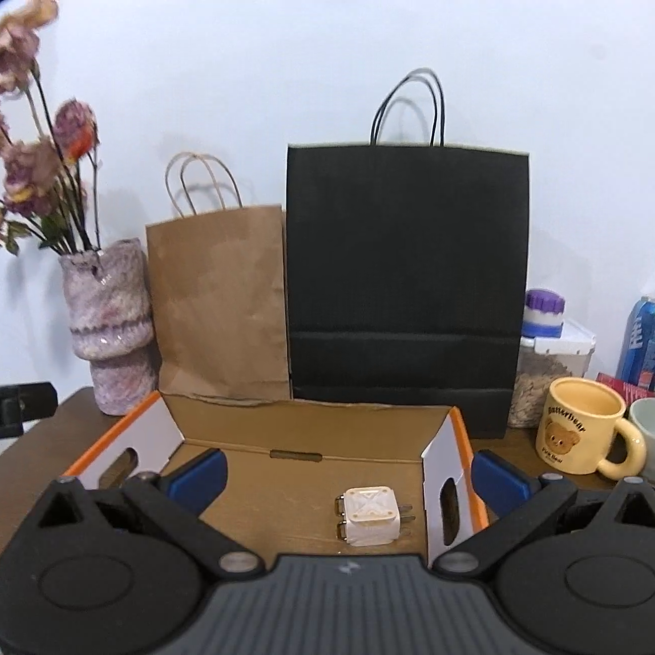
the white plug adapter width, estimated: 44 mm
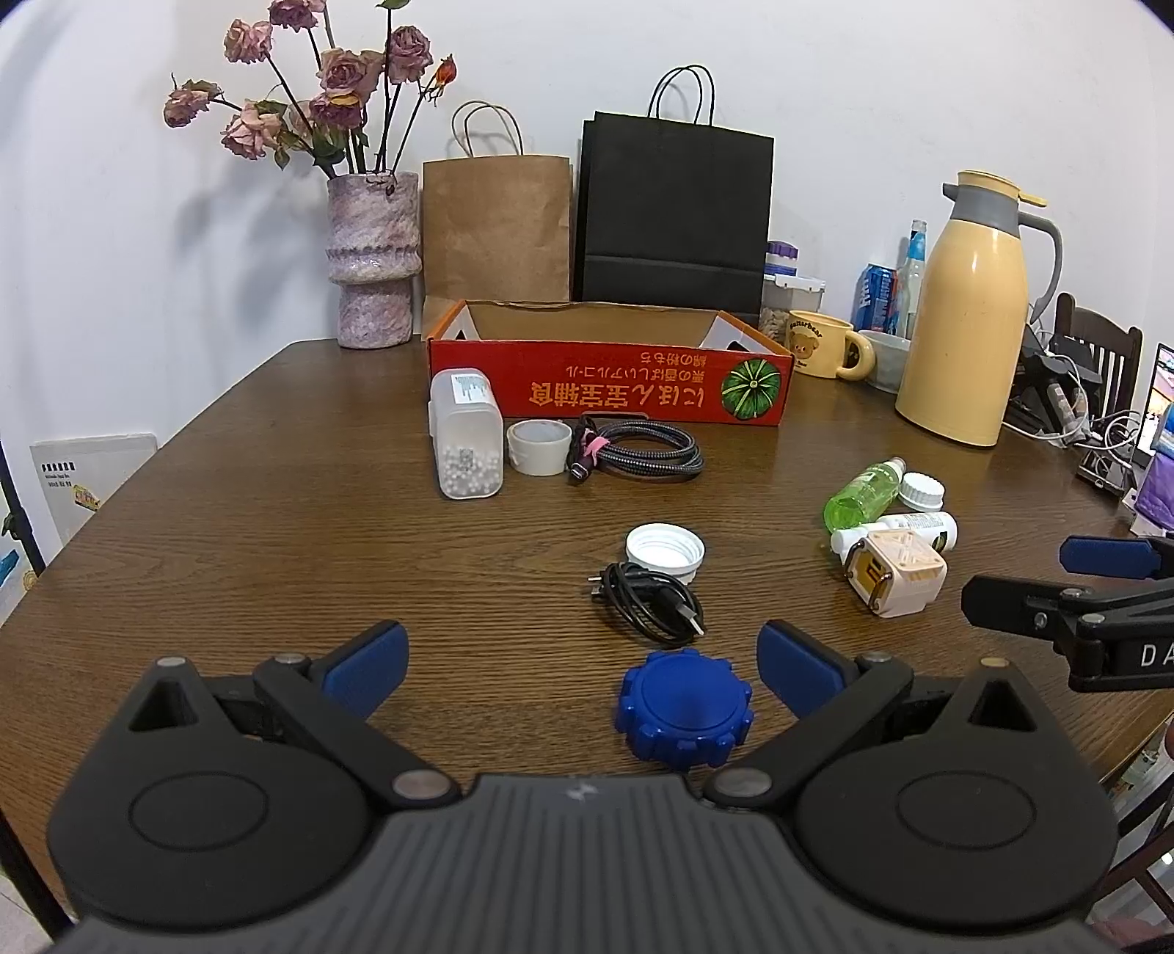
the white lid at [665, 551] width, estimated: 43 mm
